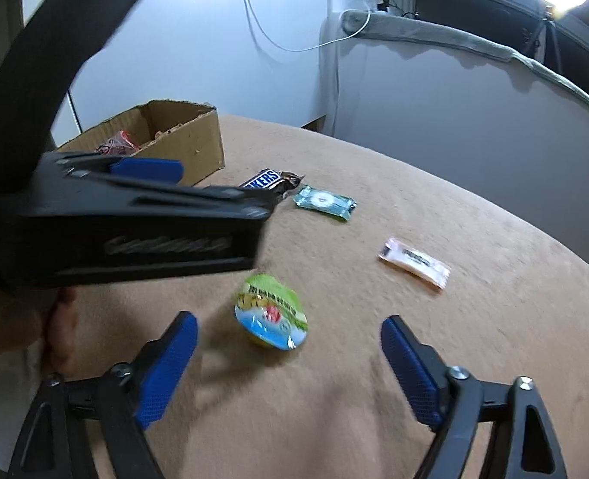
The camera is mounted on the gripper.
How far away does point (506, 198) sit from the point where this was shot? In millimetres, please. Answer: 509 mm
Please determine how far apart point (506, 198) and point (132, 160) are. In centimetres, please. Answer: 74.0 cm
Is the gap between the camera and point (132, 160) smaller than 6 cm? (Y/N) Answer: N
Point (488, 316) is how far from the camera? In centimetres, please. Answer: 13.5 cm
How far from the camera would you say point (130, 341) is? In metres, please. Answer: 0.127 m
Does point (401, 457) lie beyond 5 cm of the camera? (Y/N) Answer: Y
